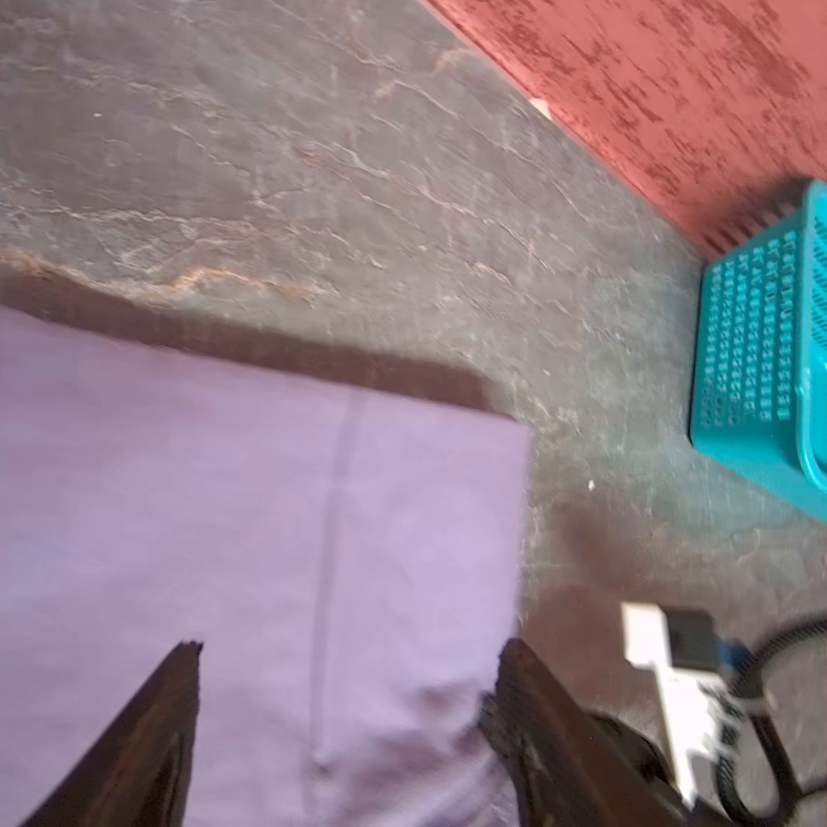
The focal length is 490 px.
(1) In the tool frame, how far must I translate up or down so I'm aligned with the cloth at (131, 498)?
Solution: down 0.058 m
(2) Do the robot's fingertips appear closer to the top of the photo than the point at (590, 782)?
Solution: yep
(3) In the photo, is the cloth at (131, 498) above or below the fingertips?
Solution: above
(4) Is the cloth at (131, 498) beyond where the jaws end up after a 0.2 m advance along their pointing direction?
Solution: nope
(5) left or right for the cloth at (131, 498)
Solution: left
